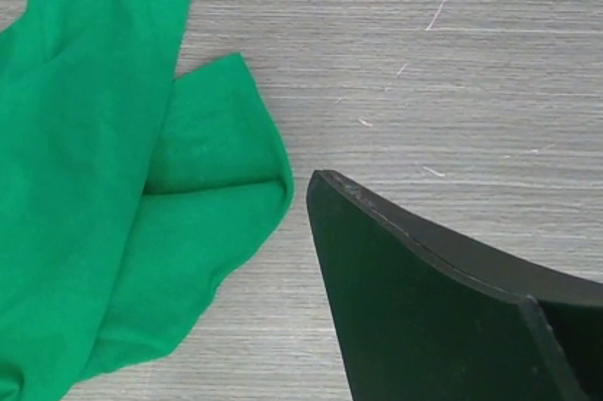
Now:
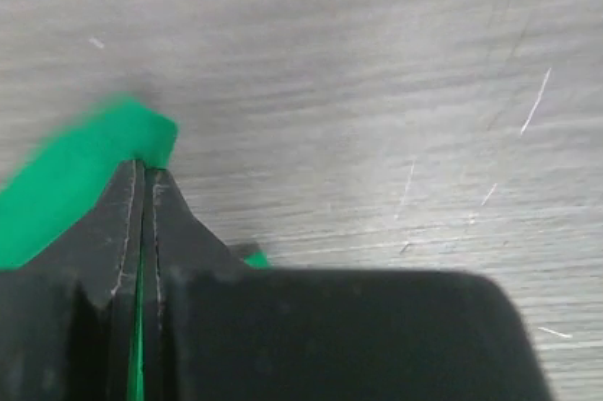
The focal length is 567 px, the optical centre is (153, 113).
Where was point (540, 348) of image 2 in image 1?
[422, 182]
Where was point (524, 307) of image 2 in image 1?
[415, 152]
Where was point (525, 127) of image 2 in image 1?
[429, 28]
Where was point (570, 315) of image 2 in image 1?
[445, 161]
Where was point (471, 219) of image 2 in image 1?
[386, 87]
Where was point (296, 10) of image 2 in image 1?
out of view
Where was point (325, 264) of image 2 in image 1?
[280, 108]
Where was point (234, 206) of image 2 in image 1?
[217, 57]
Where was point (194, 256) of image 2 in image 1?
on the gripper
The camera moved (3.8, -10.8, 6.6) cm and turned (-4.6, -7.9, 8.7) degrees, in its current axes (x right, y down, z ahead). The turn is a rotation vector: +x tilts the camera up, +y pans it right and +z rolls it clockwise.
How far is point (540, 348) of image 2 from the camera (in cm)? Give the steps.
In image 1: (422, 182)
Lens distortion: small
Corrected for the turn = (422, 182) rotated by (4.6, 7.9, -8.7) degrees = (528, 89)
Parallax in y = 89 - 348 = -259 px
Pixels from centre = 89 - 113 = -24 px
Depth = (focal length · move down - pixels from centre · move ahead) / parallax = (567 · (-10.8) - (-24) · 6.6) / (-259) = (-6123.6 - (-158.4)) / (-259) = -5965.2 / (-259) = 23.0 cm
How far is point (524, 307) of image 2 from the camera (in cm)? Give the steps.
In image 1: (415, 152)
Lens distortion: small
Corrected for the turn = (415, 152) rotated by (4.6, 7.9, -8.7) degrees = (517, 58)
Parallax in y = 58 - 307 = -249 px
Pixels from centre = 58 - 113 = -55 px
Depth = (focal length · move down - pixels from centre · move ahead) / parallax = (567 · (-10.8) - (-55) · 6.6) / (-249) = (-6123.6 - (-363)) / (-249) = -5760.6 / (-249) = 23.1 cm
